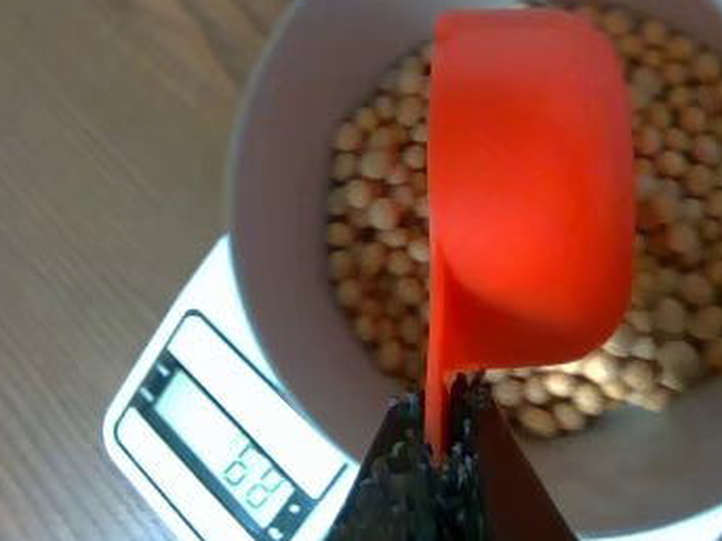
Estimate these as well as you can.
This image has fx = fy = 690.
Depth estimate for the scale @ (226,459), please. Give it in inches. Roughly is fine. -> around 8 inches
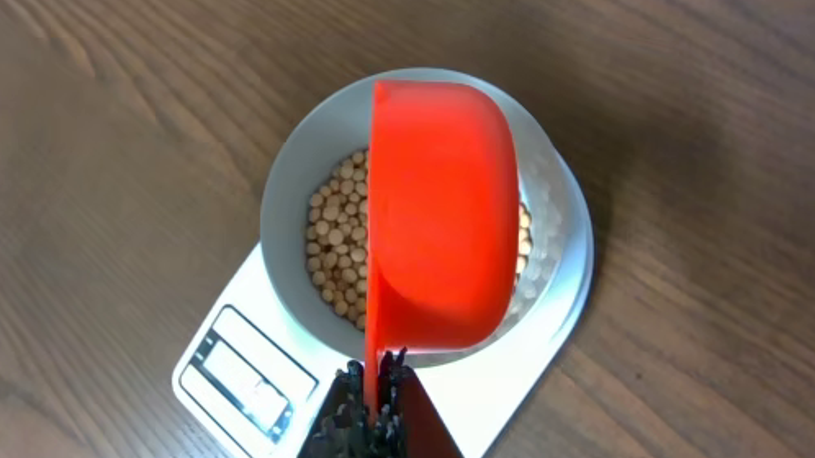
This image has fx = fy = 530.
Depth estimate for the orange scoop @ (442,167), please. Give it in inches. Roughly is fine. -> around 4 inches
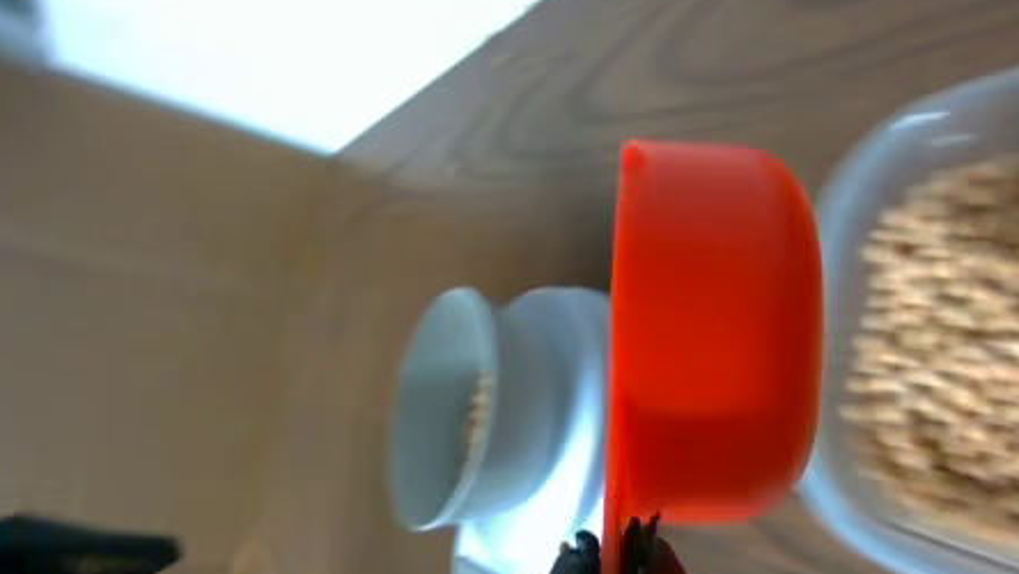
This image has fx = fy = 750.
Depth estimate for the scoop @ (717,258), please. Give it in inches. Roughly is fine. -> around 4 inches
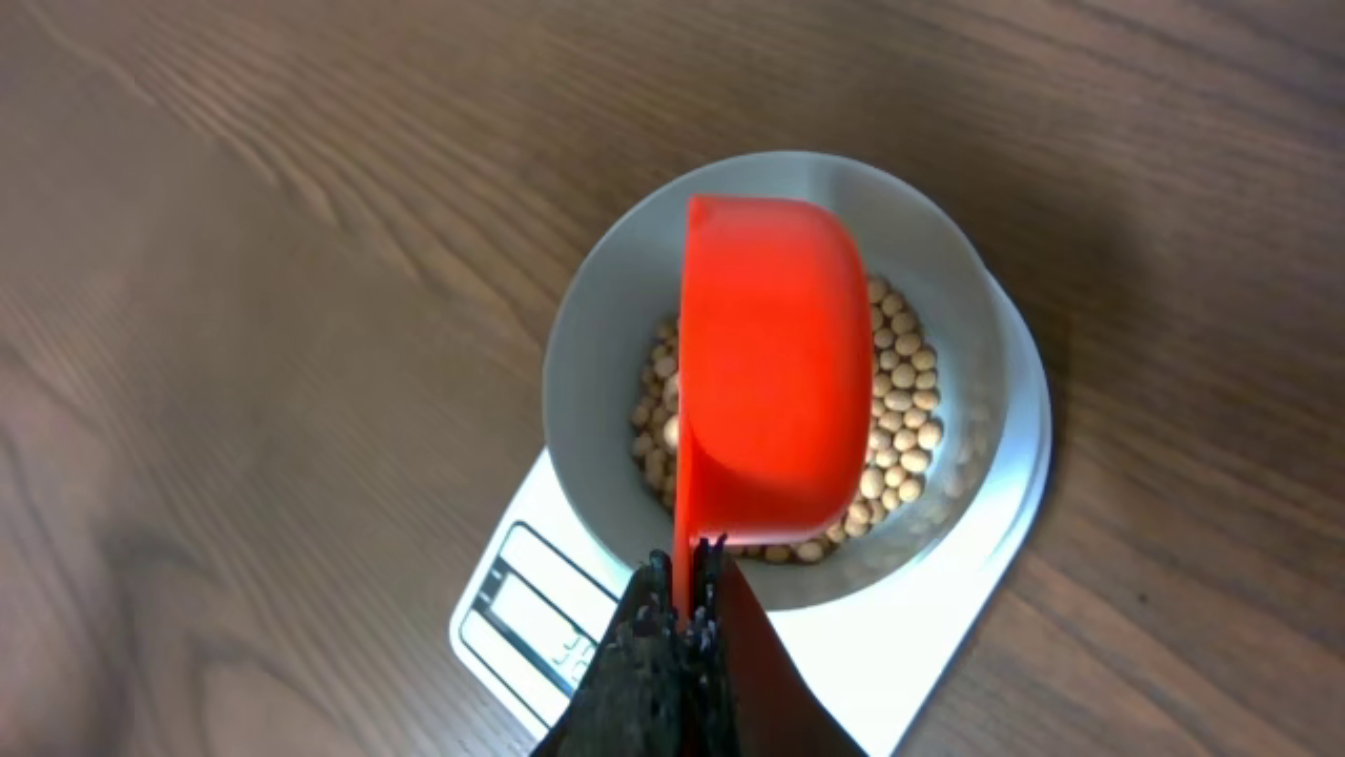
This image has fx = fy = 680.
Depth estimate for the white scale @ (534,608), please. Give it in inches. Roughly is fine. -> around 10 inches
